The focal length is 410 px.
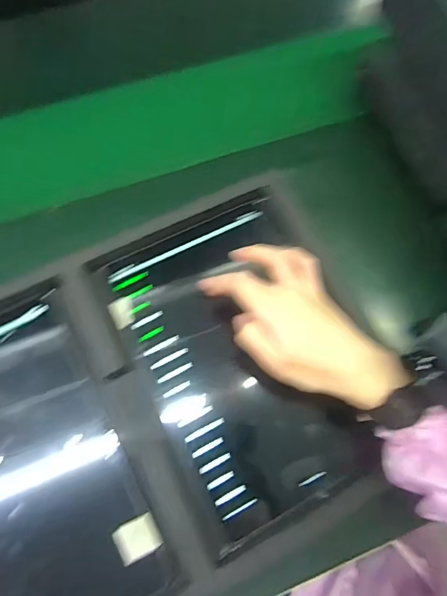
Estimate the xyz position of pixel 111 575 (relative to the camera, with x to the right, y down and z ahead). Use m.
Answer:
(-0.082, 0.204, 0.303)

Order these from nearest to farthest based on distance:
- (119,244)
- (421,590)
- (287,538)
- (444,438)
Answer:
(444,438)
(287,538)
(119,244)
(421,590)

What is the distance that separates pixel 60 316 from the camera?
14.08 inches

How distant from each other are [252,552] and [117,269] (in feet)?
0.841

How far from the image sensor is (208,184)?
0.479 m

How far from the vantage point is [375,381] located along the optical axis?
0.293 meters

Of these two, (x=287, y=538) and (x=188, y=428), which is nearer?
(x=287, y=538)

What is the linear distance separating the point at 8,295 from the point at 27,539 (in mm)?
194

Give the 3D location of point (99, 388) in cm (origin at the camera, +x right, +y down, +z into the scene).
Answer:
(-10.3, 7.6, 34.3)

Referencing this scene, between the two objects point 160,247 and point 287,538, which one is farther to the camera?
point 160,247

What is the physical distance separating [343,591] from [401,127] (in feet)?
1.483

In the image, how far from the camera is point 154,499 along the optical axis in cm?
32.0

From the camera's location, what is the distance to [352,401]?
293 mm

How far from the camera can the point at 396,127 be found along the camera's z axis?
1.352ft

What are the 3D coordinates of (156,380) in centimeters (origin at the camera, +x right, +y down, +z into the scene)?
(-5.7, 7.0, 34.9)

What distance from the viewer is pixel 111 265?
372 millimetres

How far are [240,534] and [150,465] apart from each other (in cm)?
8.7

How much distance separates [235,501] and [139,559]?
81 millimetres

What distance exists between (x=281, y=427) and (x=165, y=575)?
0.455ft

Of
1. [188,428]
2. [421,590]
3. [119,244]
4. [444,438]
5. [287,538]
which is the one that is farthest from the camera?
[421,590]

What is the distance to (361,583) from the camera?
40.3cm

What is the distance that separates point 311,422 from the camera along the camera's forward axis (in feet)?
1.160
